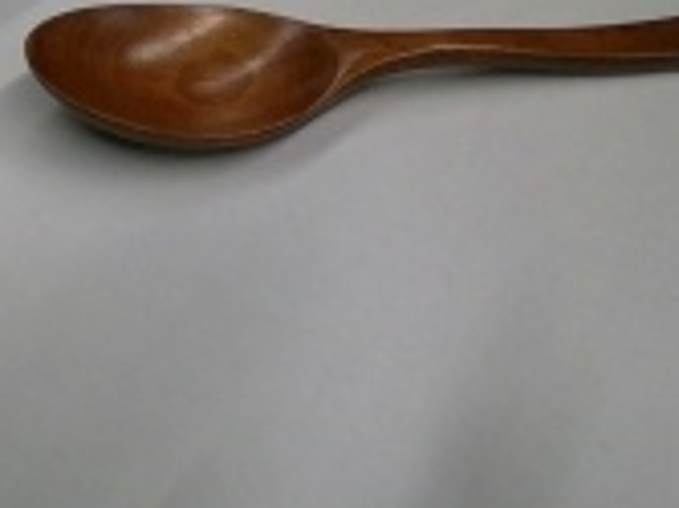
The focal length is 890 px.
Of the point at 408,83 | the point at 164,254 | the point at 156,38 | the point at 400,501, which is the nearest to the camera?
the point at 400,501

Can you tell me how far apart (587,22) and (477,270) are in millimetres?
94

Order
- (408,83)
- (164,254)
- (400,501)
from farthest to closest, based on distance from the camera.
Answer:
(408,83) > (164,254) > (400,501)

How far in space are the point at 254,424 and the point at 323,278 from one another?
0.034 meters

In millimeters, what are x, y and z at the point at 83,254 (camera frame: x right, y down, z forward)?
(-49, 0, 165)

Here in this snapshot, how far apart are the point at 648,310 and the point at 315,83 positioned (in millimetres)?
83

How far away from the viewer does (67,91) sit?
0.561ft

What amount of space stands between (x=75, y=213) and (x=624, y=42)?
14.0 centimetres

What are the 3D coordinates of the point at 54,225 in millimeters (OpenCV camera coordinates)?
(-55, -6, 168)

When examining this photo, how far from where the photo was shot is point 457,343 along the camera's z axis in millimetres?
168

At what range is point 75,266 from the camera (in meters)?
0.163

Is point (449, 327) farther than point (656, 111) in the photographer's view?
No

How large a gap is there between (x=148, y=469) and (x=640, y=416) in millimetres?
88

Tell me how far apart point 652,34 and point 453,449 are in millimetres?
128

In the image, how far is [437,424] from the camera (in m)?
0.157

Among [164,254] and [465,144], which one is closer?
[164,254]

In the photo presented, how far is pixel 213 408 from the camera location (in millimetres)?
151

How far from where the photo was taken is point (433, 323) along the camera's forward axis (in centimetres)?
17.0

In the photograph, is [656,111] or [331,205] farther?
[656,111]

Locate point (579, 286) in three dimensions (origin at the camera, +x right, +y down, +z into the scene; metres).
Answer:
(0.047, 0.006, 0.182)

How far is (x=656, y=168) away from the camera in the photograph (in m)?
0.207

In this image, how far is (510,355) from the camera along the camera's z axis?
0.553ft

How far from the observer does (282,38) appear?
0.639ft
